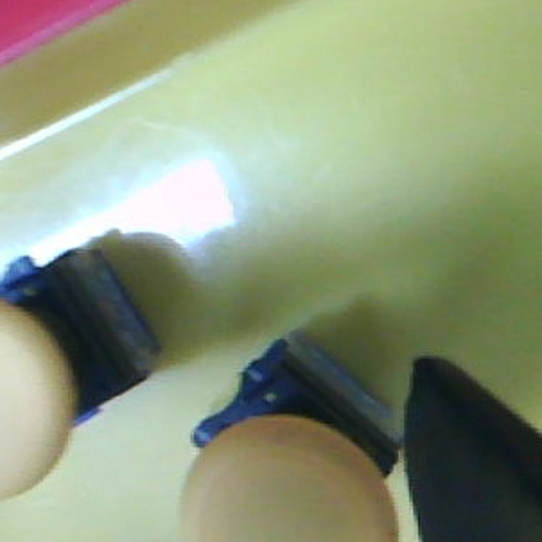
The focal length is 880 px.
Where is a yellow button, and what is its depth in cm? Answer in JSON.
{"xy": [288, 514], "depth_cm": 14.7}
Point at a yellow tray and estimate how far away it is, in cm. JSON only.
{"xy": [447, 119], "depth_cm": 21.4}
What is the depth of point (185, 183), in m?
0.227
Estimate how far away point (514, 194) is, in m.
0.212
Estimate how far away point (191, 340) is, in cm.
22.9
